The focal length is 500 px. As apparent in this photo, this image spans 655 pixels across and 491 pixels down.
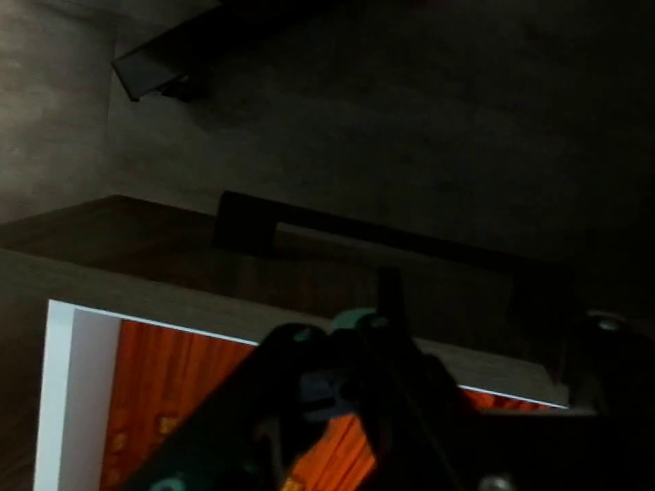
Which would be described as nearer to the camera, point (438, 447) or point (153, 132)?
point (438, 447)

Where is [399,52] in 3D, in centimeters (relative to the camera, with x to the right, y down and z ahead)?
(14.6, -38.8, 99.9)

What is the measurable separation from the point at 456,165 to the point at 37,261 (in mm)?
904

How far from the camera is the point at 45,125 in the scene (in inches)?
42.89

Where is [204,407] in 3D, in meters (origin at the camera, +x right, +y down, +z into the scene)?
(-0.022, 0.030, 0.094)

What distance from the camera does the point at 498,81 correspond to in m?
0.989

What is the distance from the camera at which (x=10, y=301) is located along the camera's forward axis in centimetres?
78.2

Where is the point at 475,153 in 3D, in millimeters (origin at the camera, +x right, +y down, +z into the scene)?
(308, -192, 1022)

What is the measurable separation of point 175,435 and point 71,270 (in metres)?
0.177

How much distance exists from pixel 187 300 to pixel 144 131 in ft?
3.057

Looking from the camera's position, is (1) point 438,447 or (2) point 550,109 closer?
(1) point 438,447

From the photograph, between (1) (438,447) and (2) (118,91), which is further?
(2) (118,91)

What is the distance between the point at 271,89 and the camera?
3.399 ft

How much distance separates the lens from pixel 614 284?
1.049 metres

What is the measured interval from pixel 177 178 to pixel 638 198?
975 millimetres

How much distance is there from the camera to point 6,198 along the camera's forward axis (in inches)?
44.37

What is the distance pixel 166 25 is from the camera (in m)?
1.041

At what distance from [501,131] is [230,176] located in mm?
574

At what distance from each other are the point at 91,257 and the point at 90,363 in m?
0.090

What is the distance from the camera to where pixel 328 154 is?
1050mm

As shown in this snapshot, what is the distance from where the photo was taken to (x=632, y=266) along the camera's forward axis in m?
1.038
